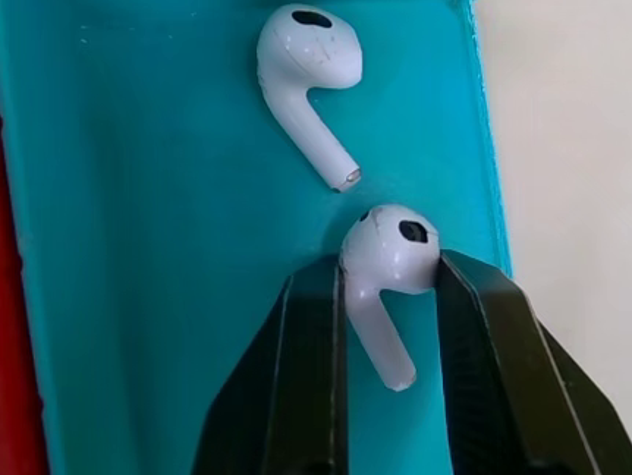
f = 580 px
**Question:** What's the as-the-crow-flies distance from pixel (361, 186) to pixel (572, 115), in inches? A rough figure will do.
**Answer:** 2in.

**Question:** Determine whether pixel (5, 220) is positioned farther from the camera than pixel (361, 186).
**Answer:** No.

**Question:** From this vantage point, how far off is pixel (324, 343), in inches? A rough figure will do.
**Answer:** 3in.

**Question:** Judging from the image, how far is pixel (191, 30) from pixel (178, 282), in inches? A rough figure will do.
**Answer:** 2in.

